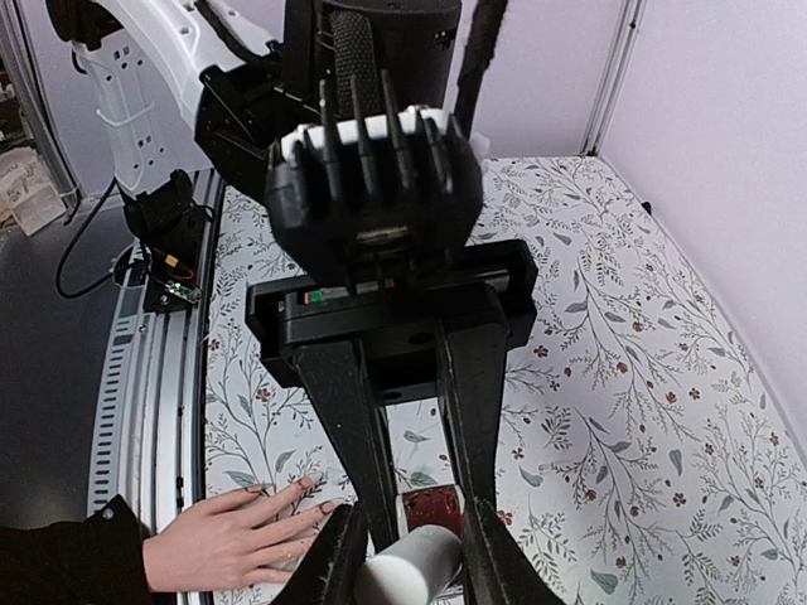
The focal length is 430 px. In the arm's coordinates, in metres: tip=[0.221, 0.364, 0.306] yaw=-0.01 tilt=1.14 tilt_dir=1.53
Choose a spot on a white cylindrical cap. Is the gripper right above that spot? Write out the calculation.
White cylindrical cap: at (410, 574)
Going straight down, the gripper lands at: (407, 530)
Error right in the image ≈ -0.002 m
Error up in the image ≈ -0.015 m
Image right, in the arm's axes = (cos(yaw), sin(yaw)) = (cos(-0.01), sin(-0.01)) = (1.000, -0.010)
Image up, in the arm's axes = (-sin(yaw), cos(yaw)) = (0.010, 1.000)
Move = error right · image right + error up · image up = -0.002 · (1.000, -0.010) + (-0.015) · (0.010, 1.000) = (-0.002, -0.015) m
New position = tip + move = (0.221, 0.364) + (-0.002, -0.015) = (0.219, 0.349) m
Distance to move = √((-0.002)² + (-0.015)²) = 0.015 m
Lined up (within 0.02 m)? 0.015 < 0.02, so yes
